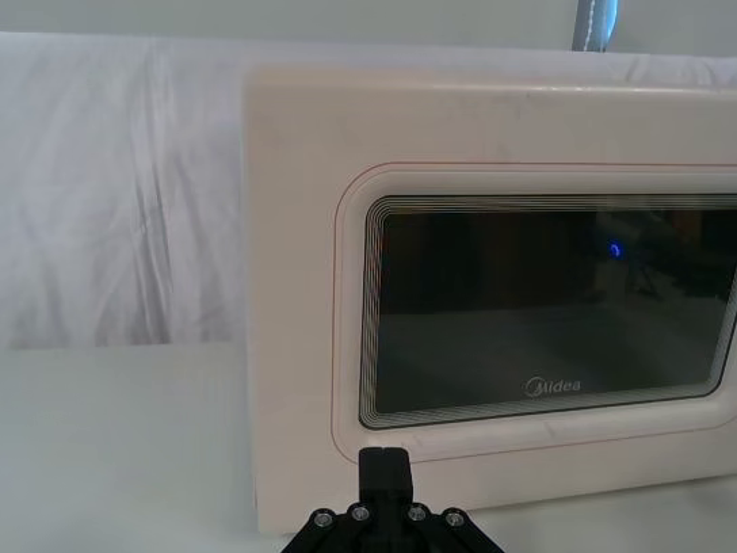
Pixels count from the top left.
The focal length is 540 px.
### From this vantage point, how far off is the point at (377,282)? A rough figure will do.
26 cm

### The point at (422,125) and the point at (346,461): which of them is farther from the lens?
the point at (346,461)

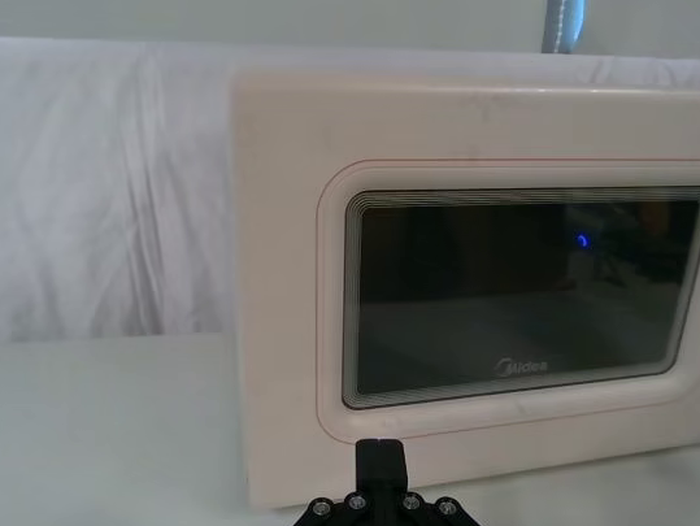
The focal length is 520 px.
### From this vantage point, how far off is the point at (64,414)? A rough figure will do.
42 cm

